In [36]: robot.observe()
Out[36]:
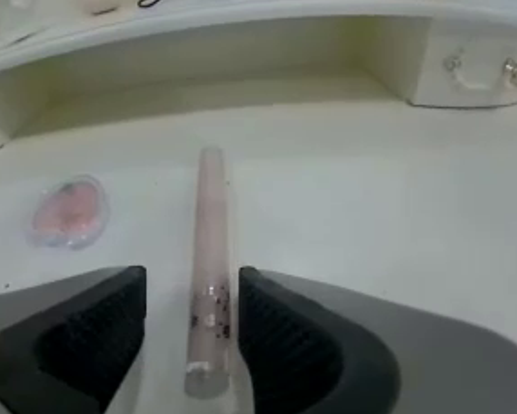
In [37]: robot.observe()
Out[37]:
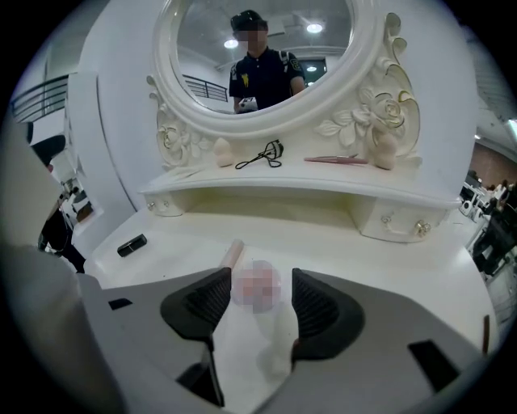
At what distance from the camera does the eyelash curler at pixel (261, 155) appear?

roughly 22.3 cm

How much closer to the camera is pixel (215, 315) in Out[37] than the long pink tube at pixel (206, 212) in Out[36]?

6.7 cm

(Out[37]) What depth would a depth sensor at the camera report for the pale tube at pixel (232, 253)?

roughly 16.1 cm

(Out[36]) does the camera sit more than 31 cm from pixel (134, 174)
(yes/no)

no

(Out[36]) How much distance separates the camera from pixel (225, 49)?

roughly 24.2 cm

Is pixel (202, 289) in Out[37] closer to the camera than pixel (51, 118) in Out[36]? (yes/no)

yes

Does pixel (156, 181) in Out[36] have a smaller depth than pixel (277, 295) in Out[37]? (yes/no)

no

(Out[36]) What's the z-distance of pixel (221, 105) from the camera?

roughly 22.3 cm

